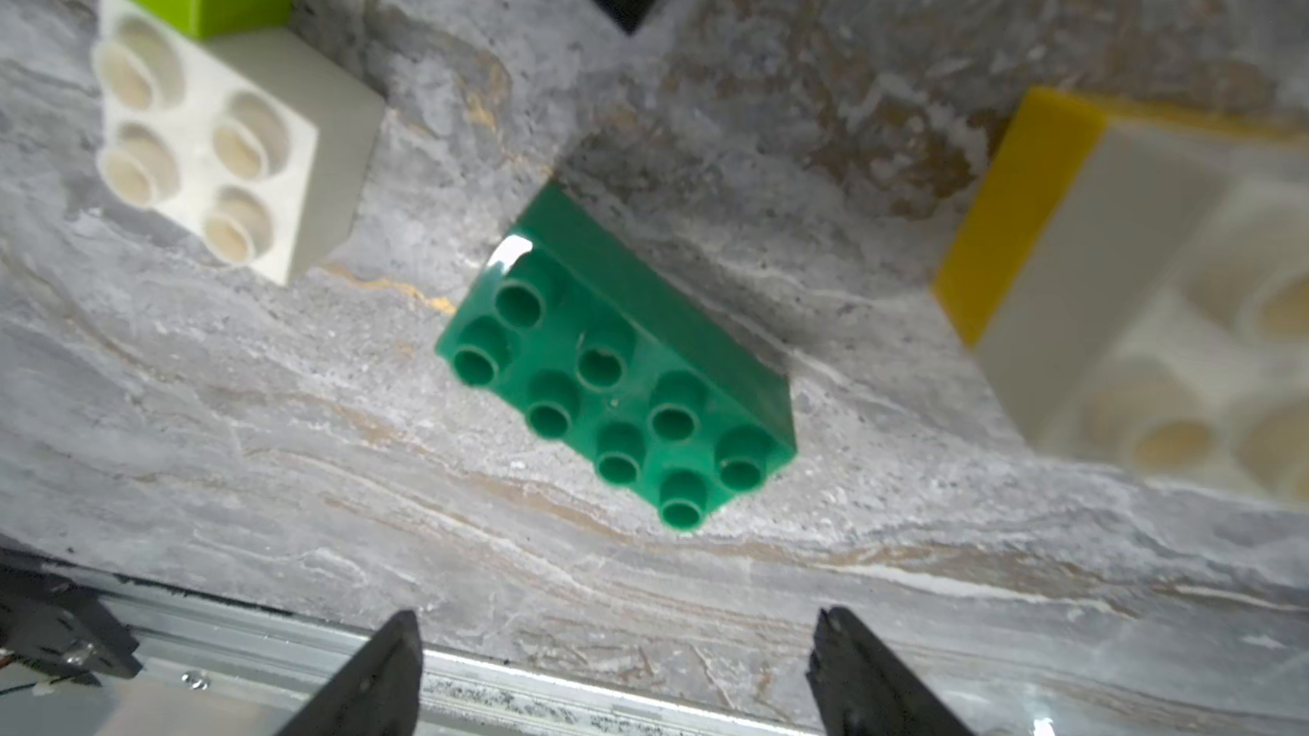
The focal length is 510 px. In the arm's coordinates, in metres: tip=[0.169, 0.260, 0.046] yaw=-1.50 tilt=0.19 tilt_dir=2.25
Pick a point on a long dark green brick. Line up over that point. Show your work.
Long dark green brick: pixel (617, 378)
Where the gripper would land: (655, 472)
Gap right in the picture: about -0.005 m
Gap up in the picture: about 0.044 m
Picture right, in the arm's axes = (cos(yaw), sin(yaw)) = (cos(-1.50), sin(-1.50)) = (0.071, -0.997)
Picture up, in the arm's axes = (-sin(yaw), cos(yaw)) = (0.997, 0.071)
Move = gap right * picture right + gap up * picture up = -0.005 * (0.071, -0.997) + 0.044 * (0.997, 0.071) = (0.044, 0.008) m
Goal = tip + move = (0.169, 0.260) + (0.044, 0.008) = (0.213, 0.268) m
Distance to move = sqrt(0.044^2 + 0.008^2) = 0.045 m
Lined up to begin with (within 0.02 m)? 0.045 >= 0.02, so no
